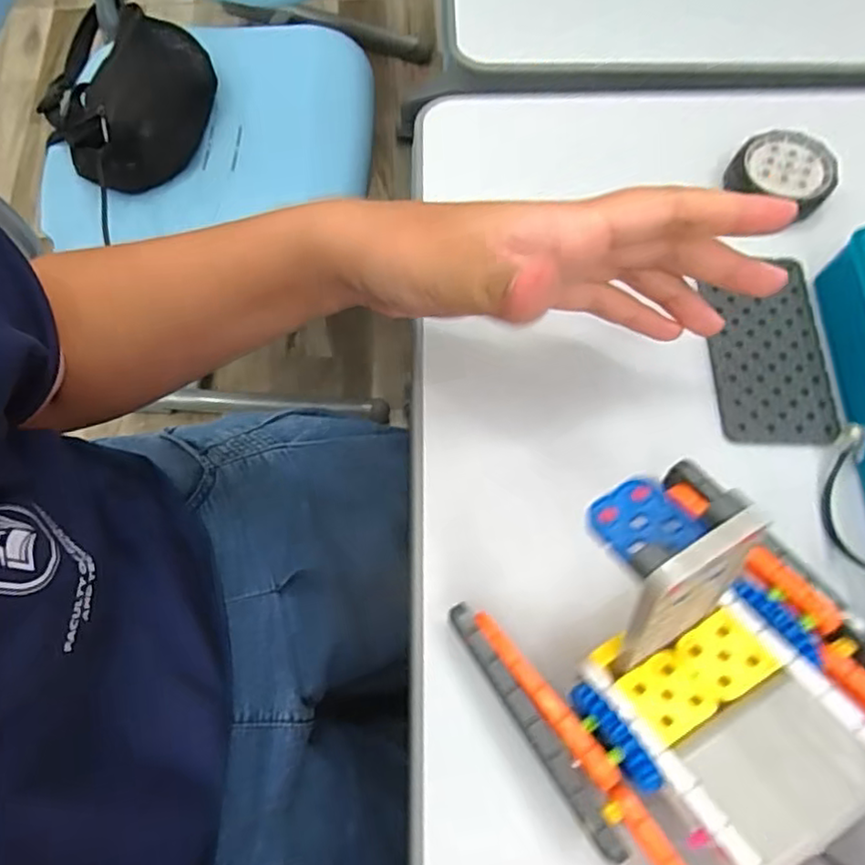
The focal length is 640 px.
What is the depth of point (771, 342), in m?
0.30
